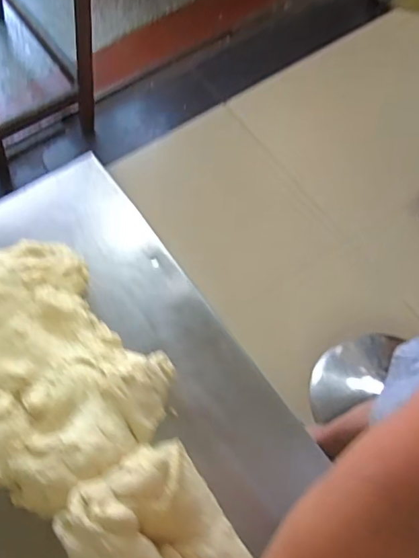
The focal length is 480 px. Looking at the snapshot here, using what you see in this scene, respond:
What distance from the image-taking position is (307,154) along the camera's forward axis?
6.411ft

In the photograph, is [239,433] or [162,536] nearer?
[162,536]

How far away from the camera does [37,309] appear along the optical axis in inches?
22.81

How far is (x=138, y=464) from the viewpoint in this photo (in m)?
0.485

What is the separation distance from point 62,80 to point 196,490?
1.763 meters

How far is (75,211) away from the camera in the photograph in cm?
76.5

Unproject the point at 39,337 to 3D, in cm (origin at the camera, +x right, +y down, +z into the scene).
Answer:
(-20.7, 7.3, 55.7)

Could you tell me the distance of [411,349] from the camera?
99.3cm

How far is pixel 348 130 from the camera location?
2.019 metres

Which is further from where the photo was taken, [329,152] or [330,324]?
[329,152]

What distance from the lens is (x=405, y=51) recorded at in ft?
7.133

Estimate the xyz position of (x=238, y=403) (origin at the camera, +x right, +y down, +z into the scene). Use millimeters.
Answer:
(35, 172, 645)

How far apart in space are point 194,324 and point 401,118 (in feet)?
5.194

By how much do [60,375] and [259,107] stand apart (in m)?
1.631

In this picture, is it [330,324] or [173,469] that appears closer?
[173,469]

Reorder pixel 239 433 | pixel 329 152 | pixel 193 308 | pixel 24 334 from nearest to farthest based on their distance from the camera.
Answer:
pixel 24 334, pixel 239 433, pixel 193 308, pixel 329 152

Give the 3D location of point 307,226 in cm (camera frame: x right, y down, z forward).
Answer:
(29.3, -12.5, 183.9)

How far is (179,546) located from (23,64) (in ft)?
6.538

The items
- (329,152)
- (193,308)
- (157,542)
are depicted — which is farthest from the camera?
(329,152)

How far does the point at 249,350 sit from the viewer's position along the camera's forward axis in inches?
67.51

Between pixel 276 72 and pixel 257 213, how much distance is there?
0.525 metres

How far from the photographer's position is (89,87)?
1.769 meters

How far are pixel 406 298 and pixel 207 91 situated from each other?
3.229 feet
